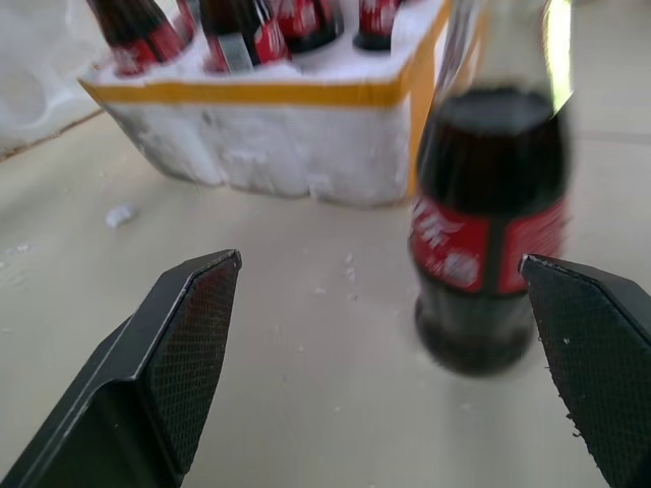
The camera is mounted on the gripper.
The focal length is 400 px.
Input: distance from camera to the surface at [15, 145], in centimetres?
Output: 47.0
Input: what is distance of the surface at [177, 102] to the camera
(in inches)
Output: 10.4
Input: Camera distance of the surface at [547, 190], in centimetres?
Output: 12.0
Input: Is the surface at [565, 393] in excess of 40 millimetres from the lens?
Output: Yep.
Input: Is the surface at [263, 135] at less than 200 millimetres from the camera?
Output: Nope.
